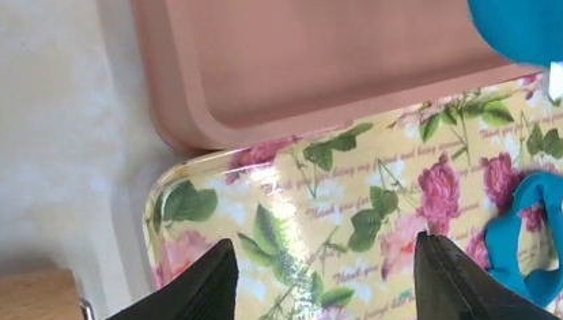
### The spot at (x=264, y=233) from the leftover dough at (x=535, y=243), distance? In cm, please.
About 18.2 cm, straight-line.

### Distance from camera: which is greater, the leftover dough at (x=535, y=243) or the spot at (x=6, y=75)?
I think the leftover dough at (x=535, y=243).

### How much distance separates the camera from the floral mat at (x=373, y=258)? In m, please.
About 0.297 m from the camera.

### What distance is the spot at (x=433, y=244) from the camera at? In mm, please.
135 mm.

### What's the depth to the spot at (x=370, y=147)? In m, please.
Depth: 0.294 m.

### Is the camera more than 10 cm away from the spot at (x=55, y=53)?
Yes

